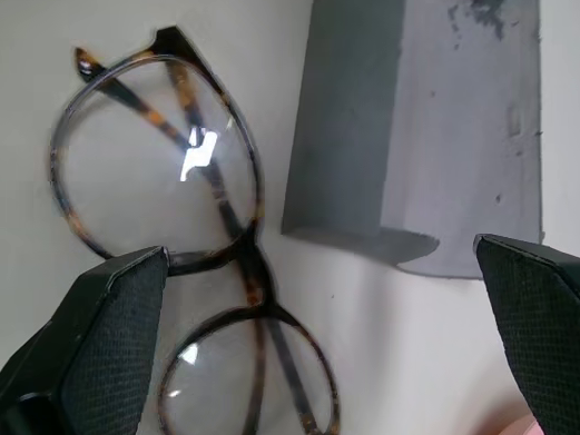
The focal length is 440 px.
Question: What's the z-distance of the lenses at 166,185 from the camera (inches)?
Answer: Somewhere near 4.7in.

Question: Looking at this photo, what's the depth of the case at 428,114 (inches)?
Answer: Maybe 8.3in.

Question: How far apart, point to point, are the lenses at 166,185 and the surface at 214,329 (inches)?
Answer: 1.7in

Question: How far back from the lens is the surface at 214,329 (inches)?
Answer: Maybe 4.9in.

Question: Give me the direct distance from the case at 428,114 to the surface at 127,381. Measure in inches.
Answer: approx 7.2in

